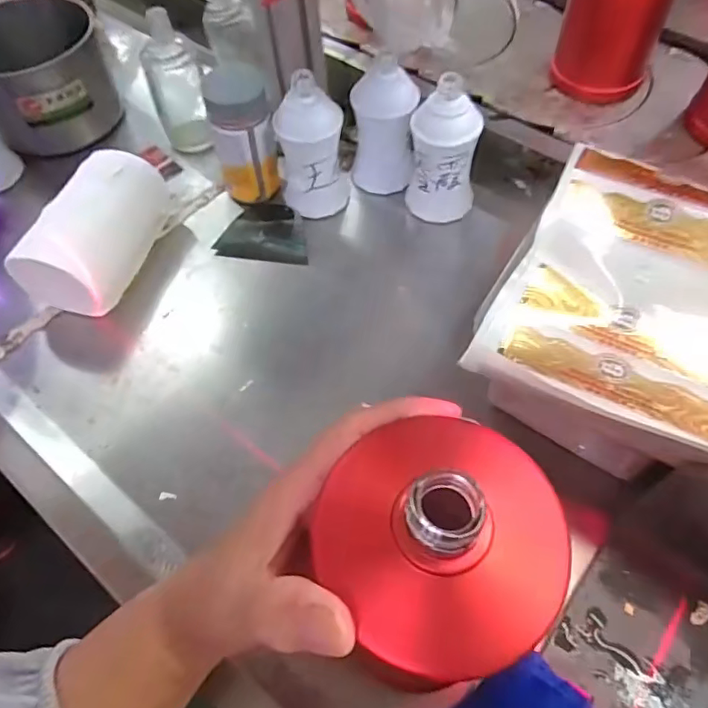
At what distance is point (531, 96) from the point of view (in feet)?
1.809

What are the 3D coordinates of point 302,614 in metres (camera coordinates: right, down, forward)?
(-0.017, 0.085, 0.181)

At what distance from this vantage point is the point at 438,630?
0.618 feet

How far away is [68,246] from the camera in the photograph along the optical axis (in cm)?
42.5

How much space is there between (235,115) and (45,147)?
0.244 metres

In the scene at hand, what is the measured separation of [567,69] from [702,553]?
0.429 meters

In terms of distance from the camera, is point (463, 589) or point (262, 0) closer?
point (463, 589)

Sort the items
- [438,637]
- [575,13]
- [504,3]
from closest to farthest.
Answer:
[438,637], [575,13], [504,3]

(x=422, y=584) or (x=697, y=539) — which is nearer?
(x=422, y=584)

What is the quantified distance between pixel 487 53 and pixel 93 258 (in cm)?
44.3

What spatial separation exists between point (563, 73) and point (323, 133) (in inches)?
9.81

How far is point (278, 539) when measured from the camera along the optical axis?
222 millimetres

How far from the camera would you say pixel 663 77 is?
0.539 metres

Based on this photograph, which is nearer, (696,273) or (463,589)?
(463,589)

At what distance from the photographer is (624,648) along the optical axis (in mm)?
306

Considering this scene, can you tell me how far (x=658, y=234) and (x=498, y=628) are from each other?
13.11 inches

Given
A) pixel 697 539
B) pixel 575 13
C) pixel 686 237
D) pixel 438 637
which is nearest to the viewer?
pixel 438 637

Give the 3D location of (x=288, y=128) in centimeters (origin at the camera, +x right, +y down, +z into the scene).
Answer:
(-5.2, -17.9, 43.9)

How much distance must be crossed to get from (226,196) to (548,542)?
0.442 metres

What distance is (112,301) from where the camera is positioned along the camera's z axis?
44.6 centimetres

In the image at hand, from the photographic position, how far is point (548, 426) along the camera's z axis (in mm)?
371

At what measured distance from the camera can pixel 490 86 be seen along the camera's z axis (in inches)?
21.94

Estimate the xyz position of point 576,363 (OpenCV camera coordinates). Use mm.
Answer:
(138, 6, 344)
